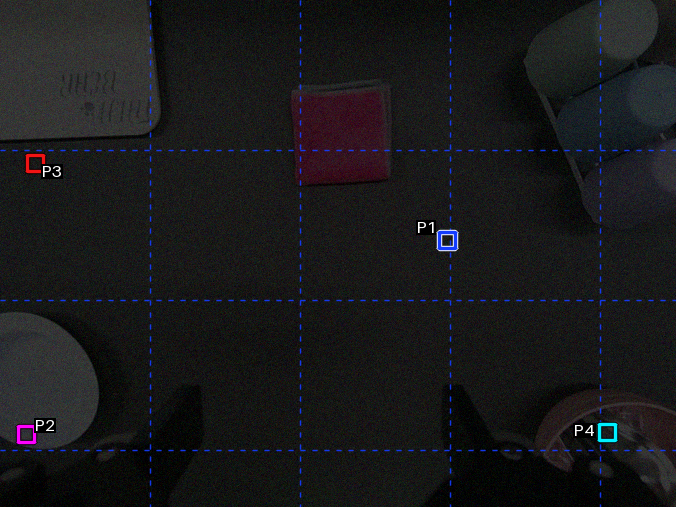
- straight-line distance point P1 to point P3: 58.4cm
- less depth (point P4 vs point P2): Point P4
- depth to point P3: 57.5cm
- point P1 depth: 53.3cm
